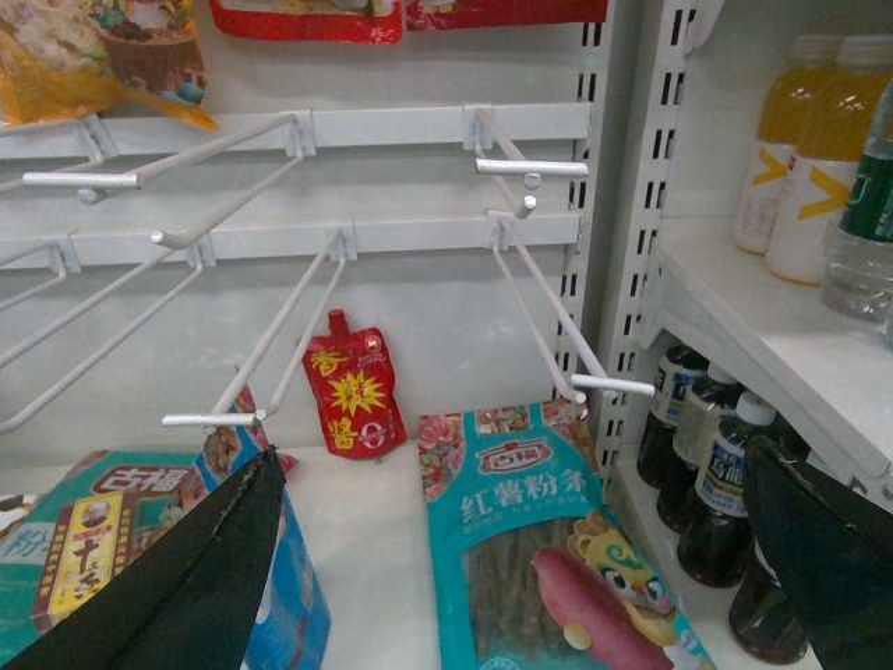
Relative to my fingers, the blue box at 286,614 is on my left.
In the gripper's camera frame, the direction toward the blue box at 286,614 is down.
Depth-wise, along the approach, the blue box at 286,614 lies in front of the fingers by 17 cm.
